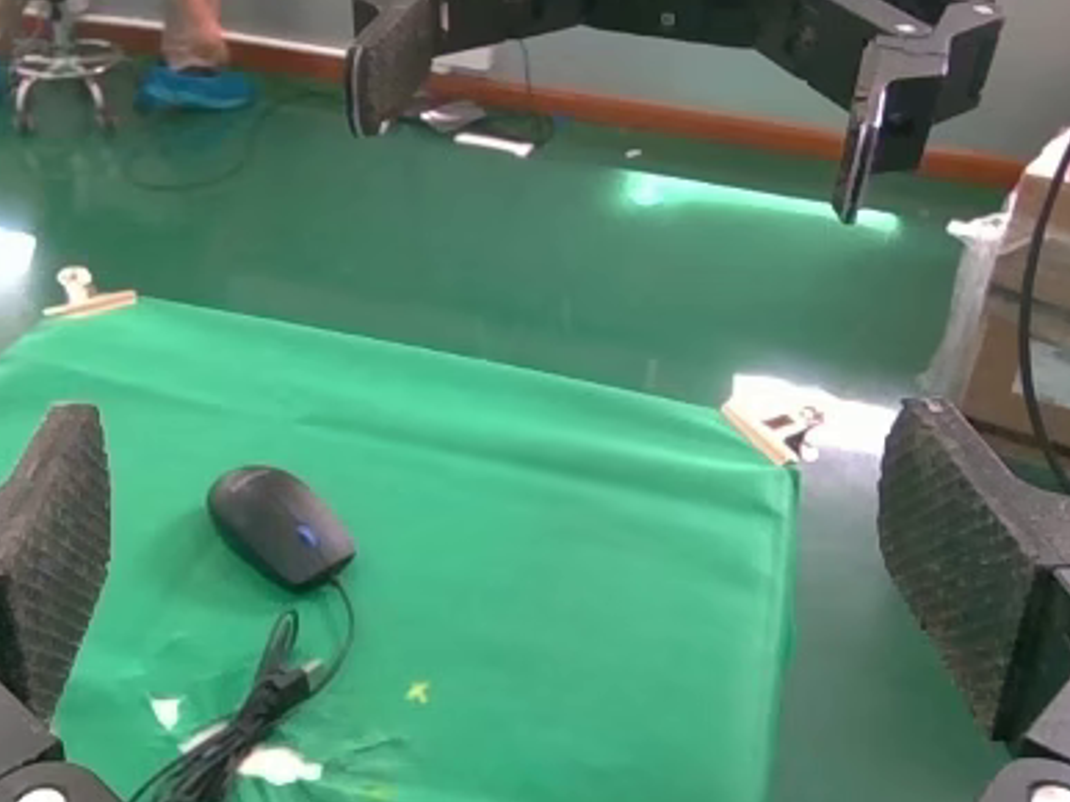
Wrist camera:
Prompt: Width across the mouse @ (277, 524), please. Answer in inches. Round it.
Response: 2 inches

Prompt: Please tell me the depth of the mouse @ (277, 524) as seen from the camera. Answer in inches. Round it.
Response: 29 inches

